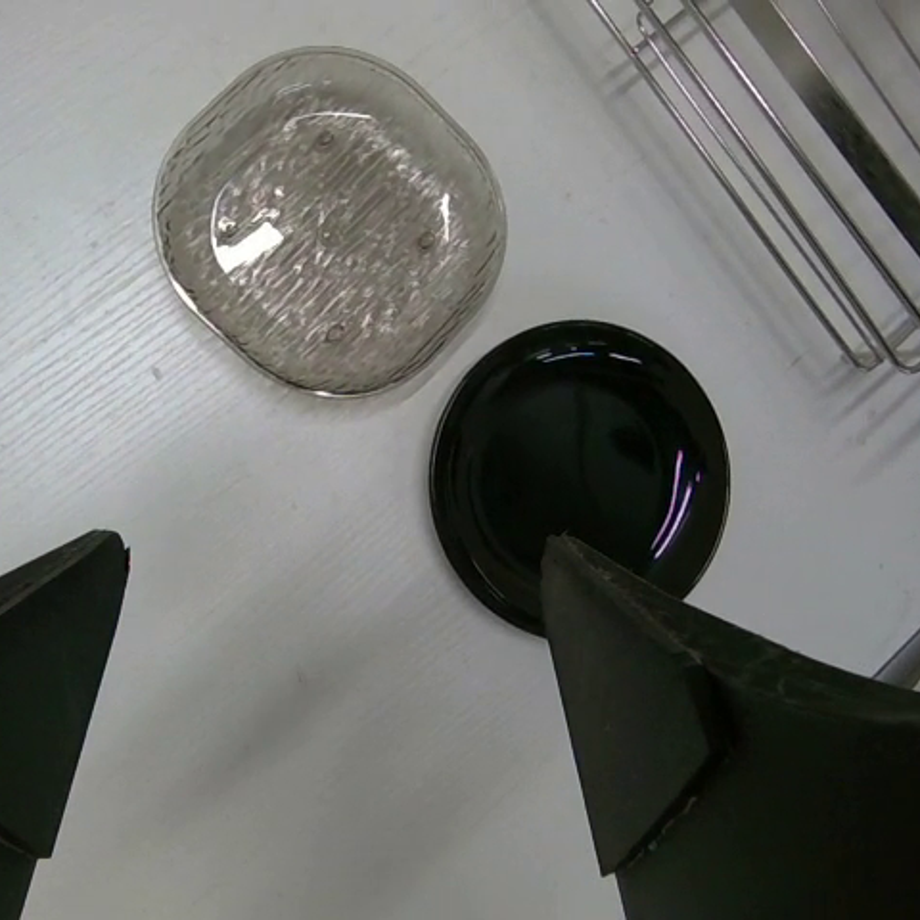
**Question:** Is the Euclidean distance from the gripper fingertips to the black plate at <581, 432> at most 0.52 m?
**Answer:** Yes.

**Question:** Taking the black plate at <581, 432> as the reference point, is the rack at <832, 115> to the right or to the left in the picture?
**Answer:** right

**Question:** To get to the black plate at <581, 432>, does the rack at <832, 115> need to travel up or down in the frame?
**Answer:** down

